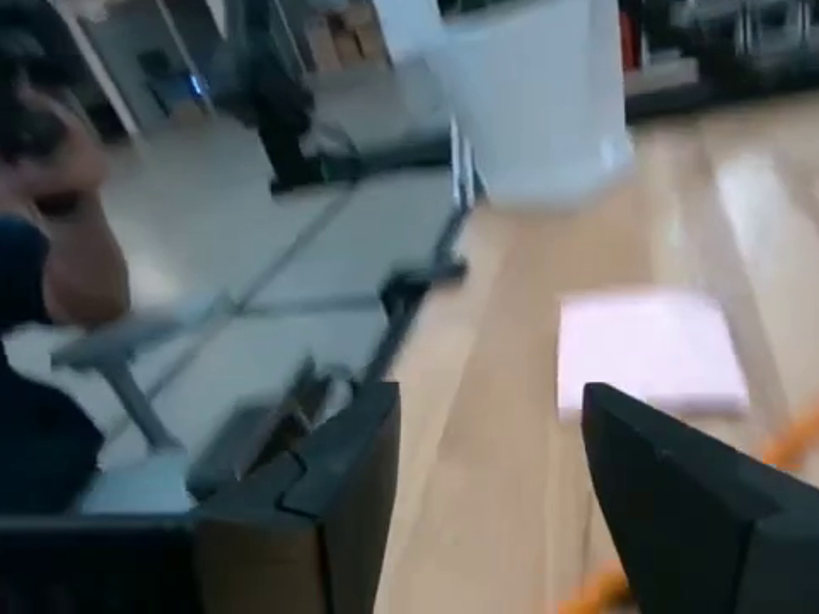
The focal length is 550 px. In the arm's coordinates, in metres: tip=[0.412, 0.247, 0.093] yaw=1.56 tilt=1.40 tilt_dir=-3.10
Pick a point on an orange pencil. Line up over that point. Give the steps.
Orange pencil: at (789, 446)
Where the gripper would land: below the picture
Error right in the picture ≈ 0.087 m
Error up in the picture ≈ 0.059 m
Picture right, in the arm's axes = (cos(yaw), sin(yaw)) = (cos(1.56), sin(1.56)) = (0.011, 1.000)
Picture up, in the arm's axes = (-sin(yaw), cos(yaw)) = (-1.000, 0.011)
Move = error right · picture right + error up · picture up = 0.087 · (0.011, 1.000) + 0.059 · (-1.000, 0.011) = (-0.058, 0.088) m
Goal = tip + move = (0.412, 0.247) + (-0.058, 0.088) = (0.354, 0.335) m
Length of the move = √((-0.058)² + 0.088²) = 0.105 m
Lined up before the move (within 0.02 m)? 0.105 ≥ 0.02, so no
